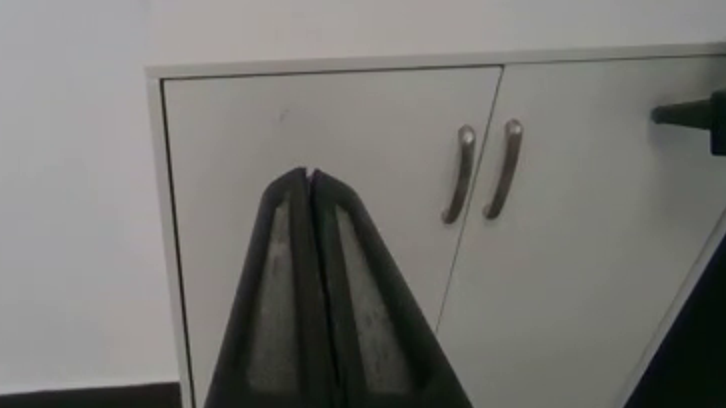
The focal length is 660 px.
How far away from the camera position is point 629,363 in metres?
0.720

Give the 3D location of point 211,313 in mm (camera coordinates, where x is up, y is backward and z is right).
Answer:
(-90, -522, -126)

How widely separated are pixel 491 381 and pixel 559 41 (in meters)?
0.365

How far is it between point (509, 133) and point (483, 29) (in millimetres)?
76

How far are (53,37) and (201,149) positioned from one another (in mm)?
313

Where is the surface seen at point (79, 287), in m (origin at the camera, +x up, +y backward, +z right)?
(-0.110, -0.819, -0.378)

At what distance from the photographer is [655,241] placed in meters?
0.613

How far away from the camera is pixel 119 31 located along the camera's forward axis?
2.087 feet

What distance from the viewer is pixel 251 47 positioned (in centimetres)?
42.1

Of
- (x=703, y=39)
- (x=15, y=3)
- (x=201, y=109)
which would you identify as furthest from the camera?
(x=15, y=3)

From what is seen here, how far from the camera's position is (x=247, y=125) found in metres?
0.426

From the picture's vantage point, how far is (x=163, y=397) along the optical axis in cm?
97.4

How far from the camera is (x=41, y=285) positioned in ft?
2.628

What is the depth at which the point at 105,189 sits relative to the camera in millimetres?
739

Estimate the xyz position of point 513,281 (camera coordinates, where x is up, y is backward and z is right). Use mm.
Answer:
(-68, -601, 128)

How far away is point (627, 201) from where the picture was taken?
22.53 inches

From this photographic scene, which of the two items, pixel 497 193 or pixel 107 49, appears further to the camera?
pixel 107 49

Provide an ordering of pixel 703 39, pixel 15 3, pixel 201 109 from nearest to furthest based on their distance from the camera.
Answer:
1. pixel 201 109
2. pixel 703 39
3. pixel 15 3

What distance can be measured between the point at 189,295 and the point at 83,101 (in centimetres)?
29.9

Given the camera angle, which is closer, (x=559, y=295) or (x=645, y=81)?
(x=645, y=81)

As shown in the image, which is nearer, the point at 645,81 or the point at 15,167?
the point at 645,81

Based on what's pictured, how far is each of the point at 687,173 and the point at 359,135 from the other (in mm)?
283

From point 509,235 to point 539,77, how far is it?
0.472 feet
